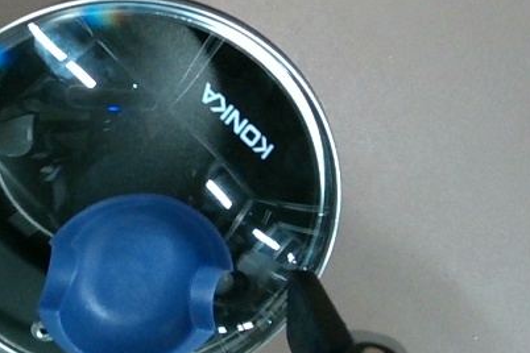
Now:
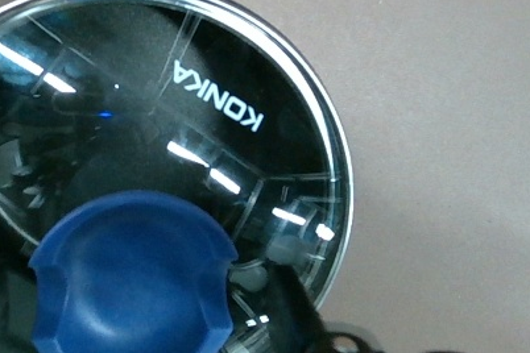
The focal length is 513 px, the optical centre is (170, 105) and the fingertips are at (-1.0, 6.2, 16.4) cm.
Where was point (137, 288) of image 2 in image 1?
[136, 280]
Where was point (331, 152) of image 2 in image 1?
[324, 189]
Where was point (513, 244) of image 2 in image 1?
[463, 300]
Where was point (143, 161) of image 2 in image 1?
[148, 163]
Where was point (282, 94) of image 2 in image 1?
[294, 130]
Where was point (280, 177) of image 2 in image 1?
[266, 201]
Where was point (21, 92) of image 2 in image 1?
[50, 75]
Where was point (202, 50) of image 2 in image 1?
[231, 78]
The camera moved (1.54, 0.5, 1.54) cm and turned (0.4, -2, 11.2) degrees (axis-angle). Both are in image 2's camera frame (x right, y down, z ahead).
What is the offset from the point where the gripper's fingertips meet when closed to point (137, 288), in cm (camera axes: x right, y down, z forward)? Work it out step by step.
In image 1: (136, 280)
Lens distortion: small
Without the rotation = (136, 280) rotated by (-0.4, 2, -11.2) degrees = (189, 285)
Shift in x = 189 - 137 = 52 px
Pixels from centre = 189 - 170 = 19 px
Depth = (focal length * move right - pixels from centre * move ahead) / shift = (513 * 1.54 - 19 * 1.54) / 52 = (790.02 - 29.26) / 52 = 760.76 / 52 = 14.6 cm
Right of the camera = (x - centre x) * depth / focal length = (137 - 170) * 14.6 / 513 = -0.9 cm
Down from the camera = (y - centre y) * depth / focal length = (288 - 105) * 14.6 / 513 = 5.2 cm
Offset = (right, down, depth) - fingertips = (-0.9, 5.2, 14.6) - (-1.0, 6.2, 16.4) = (0.1, -1.0, -1.8) cm
Would closing now pinch that exact spot? maybe
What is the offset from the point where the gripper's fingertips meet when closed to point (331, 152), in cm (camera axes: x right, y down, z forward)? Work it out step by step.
In image 1: (324, 189)
Lens distortion: small
Without the rotation = (324, 189) rotated by (-0.4, 2, -11.2) degrees = (358, 160)
Shift in x = 358 - 331 = 27 px
Pixels from centre = 358 - 170 = 188 px
Depth = (focal length * move right - pixels from centre * move ahead) / shift = (513 * 1.54 - 188 * 1.54) / 27 = (790.02 - 289.52) / 27 = 500.5 / 27 = 18.5 cm
Right of the camera = (x - centre x) * depth / focal length = (331 - 170) * 18.5 / 513 = 5.8 cm
Down from the camera = (y - centre y) * depth / focal length = (152 - 105) * 18.5 / 513 = 1.7 cm
Offset = (right, down, depth) - fingertips = (5.8, 1.7, 18.5) - (-1.0, 6.2, 16.4) = (6.8, -4.5, 2.1) cm
Would closing now pinch that exact spot? no
